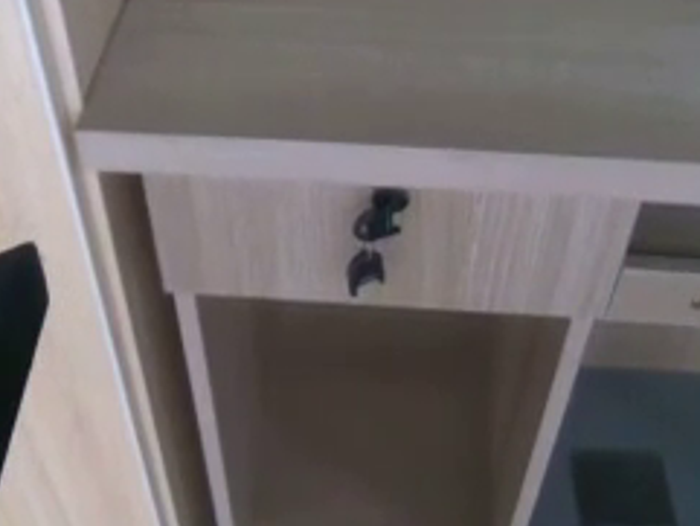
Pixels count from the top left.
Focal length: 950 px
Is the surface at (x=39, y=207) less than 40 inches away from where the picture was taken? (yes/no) yes
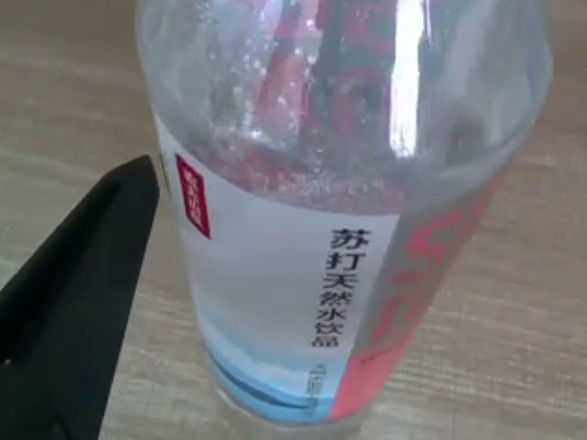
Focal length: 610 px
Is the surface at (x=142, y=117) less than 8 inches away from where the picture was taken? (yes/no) no
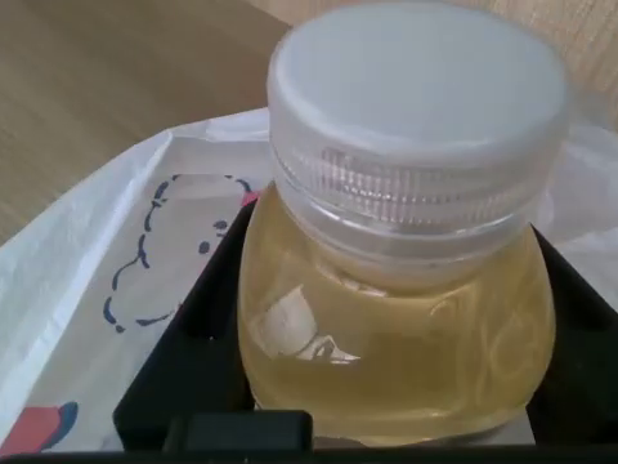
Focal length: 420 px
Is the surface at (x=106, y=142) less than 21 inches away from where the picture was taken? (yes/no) yes
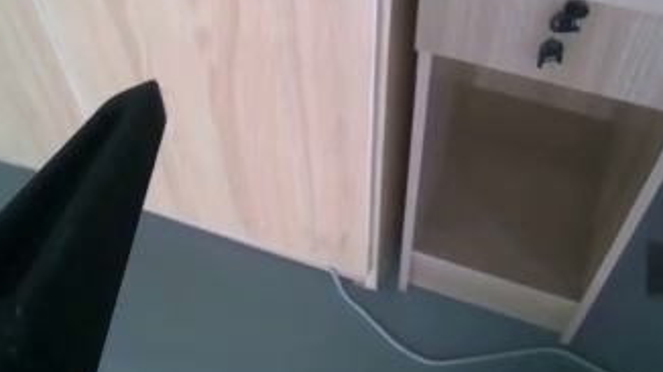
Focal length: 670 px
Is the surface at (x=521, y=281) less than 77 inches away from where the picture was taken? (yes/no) yes
